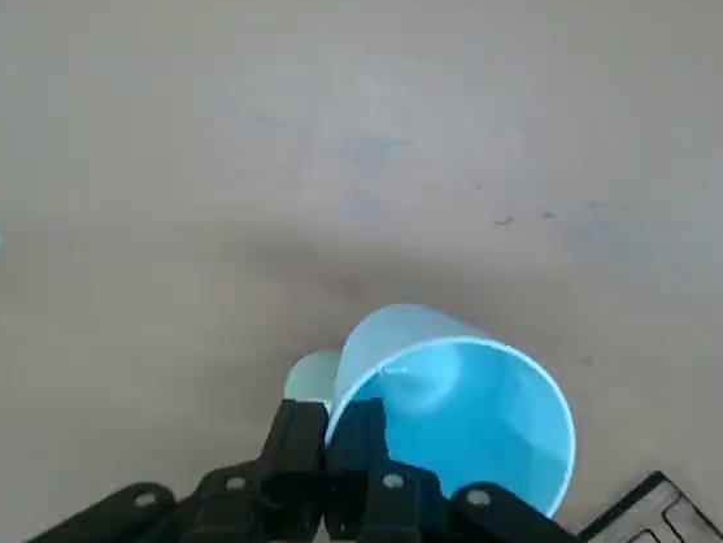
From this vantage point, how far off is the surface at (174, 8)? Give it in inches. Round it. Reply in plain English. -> The depth of the surface at (174, 8) is 16 in.
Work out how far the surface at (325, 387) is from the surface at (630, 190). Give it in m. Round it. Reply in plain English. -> The surface at (630, 190) lies at a distance from the surface at (325, 387) of about 0.30 m.
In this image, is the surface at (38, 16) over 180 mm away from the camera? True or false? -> true
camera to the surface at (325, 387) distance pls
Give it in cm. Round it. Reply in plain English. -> Relative to the camera, the surface at (325, 387) sits at a depth of 39 cm.
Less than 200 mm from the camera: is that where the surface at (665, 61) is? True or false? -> false
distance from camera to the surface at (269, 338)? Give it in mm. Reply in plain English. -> The camera sees the surface at (269, 338) at a depth of 443 mm.
